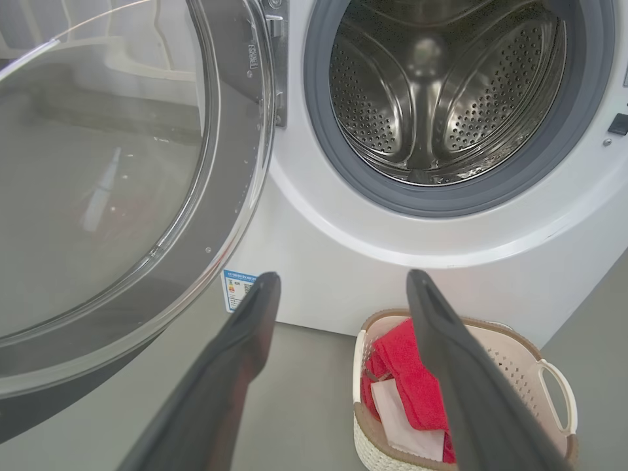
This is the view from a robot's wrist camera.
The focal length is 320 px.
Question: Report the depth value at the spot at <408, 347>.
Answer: Its depth is about 47.4 centimetres.

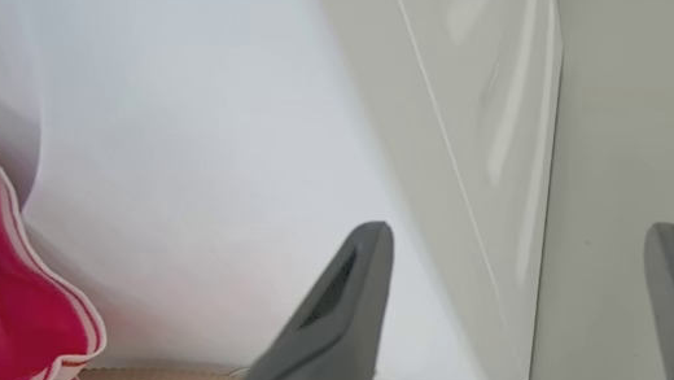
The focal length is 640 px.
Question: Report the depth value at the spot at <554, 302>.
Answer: Its depth is about 45.5 centimetres.

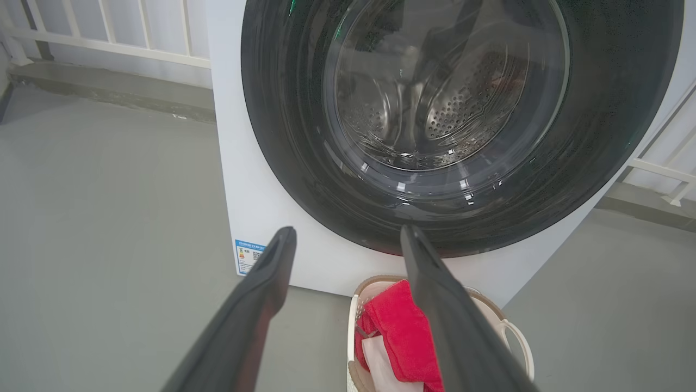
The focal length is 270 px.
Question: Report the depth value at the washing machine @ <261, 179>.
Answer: Its depth is about 45.3 centimetres.

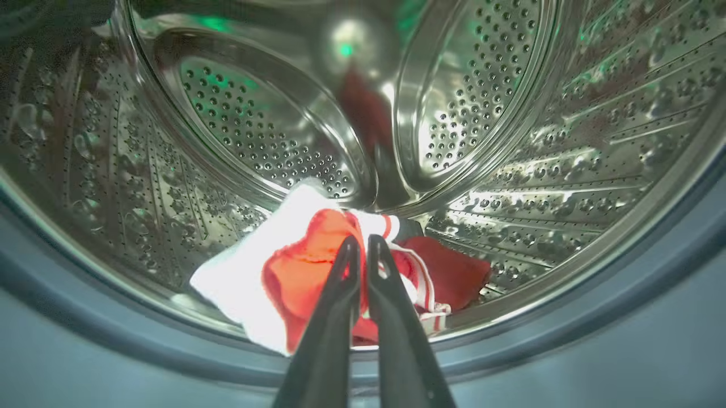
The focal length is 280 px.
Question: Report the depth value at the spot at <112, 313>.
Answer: Its depth is about 15.6 centimetres.

